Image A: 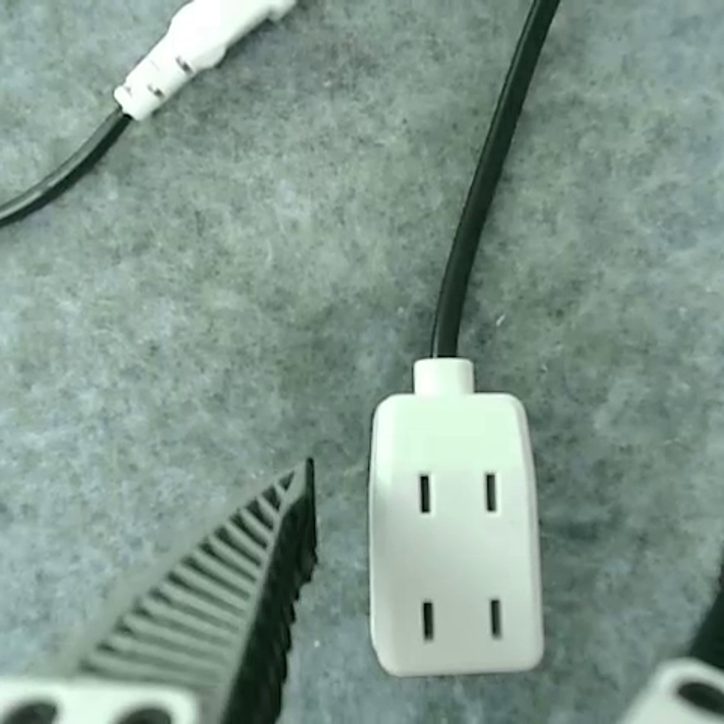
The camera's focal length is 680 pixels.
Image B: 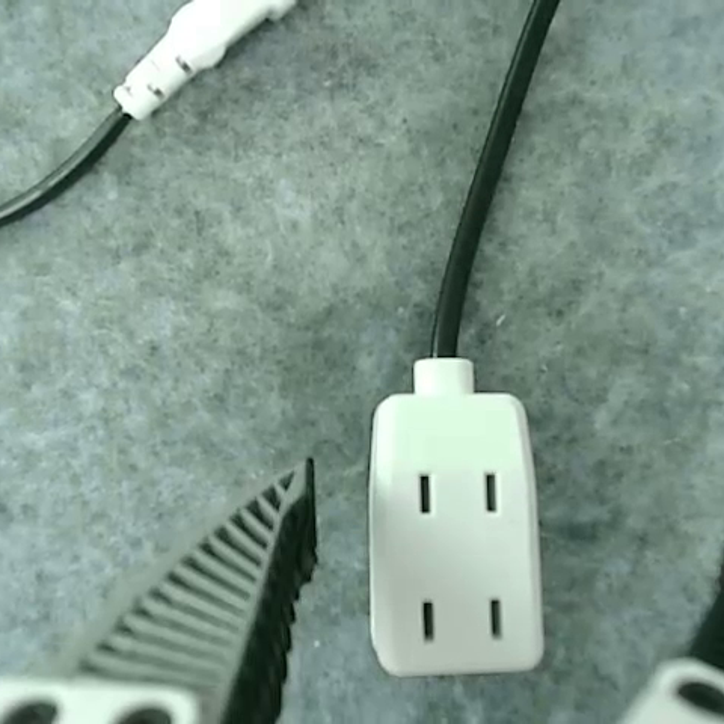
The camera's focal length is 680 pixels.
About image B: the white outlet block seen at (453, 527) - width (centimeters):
2.7
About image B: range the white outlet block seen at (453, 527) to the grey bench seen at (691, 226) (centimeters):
7.2
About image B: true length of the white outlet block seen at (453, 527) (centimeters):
5.0
